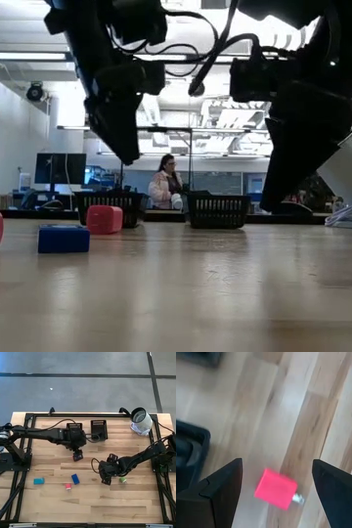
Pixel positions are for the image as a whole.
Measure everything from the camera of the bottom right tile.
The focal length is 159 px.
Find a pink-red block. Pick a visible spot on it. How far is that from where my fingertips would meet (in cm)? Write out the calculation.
Where the fingertips would meet: at (279, 469), depth ≈ 11.0 cm
Pink-red block: at (276, 489), depth ≈ 16.9 cm
Ahead = object depth - fingertip depth = 16.9 - 11.0 = 5.9 cm
Right of the fingertips ≈ 0.2 cm
Down from the fingertips ≈ 3.2 cm
Straight-line distance = √(ahead² + right² + down²) = √(5.9² + 0.2² + 3.2²) = 6.7 cm
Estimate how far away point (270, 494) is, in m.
0.169
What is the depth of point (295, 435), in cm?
20.4
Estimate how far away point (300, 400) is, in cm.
20.5
